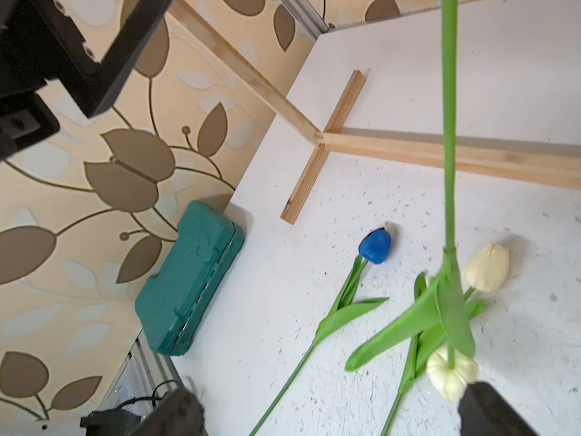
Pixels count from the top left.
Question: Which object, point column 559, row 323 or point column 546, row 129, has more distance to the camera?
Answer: point column 546, row 129

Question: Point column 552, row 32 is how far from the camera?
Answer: approximately 366 mm

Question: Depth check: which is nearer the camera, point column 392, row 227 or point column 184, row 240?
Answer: point column 392, row 227

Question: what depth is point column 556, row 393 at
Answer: approximately 251 mm

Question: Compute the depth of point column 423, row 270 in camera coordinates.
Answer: approximately 369 mm

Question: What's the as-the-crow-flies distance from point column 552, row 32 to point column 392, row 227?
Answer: approximately 277 mm

